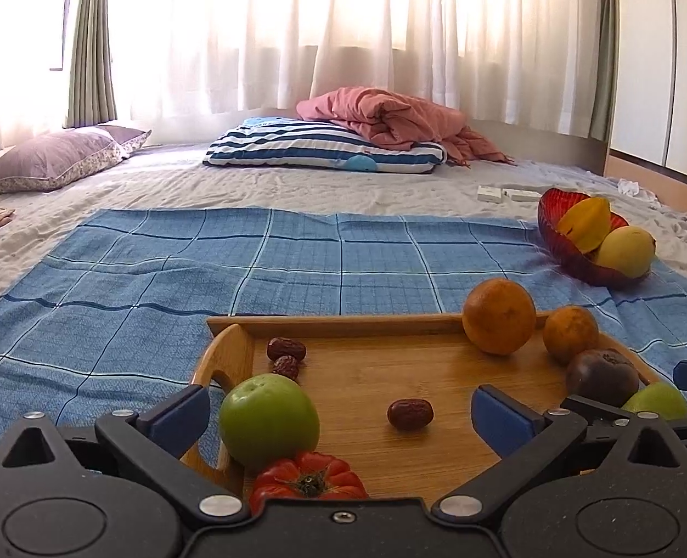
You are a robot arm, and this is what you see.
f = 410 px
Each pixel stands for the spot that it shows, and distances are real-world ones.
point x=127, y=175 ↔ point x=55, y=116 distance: 603 mm.
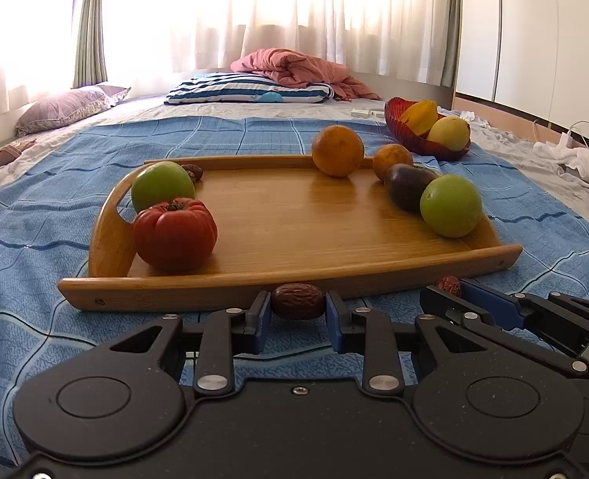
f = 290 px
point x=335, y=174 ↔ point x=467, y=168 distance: 306 mm.
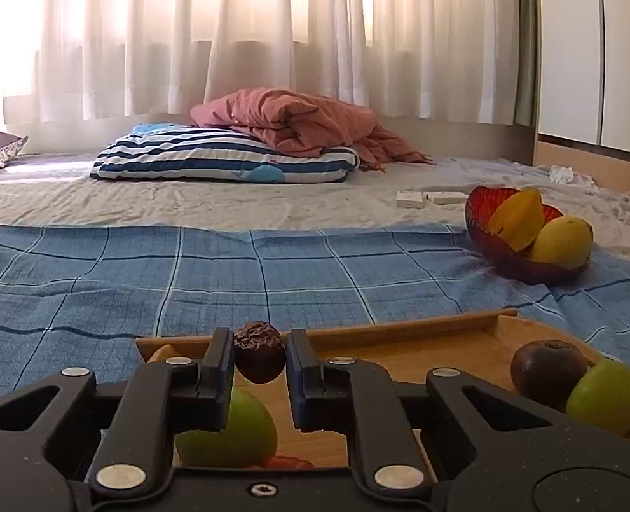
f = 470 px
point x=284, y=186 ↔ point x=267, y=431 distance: 937 mm.
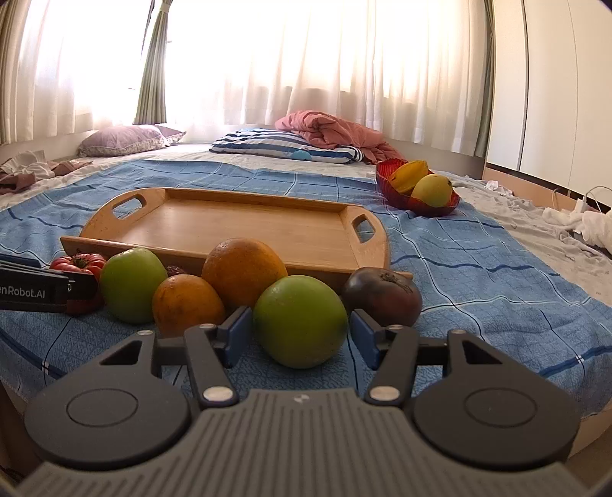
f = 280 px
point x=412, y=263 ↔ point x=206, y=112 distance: 1799 mm.
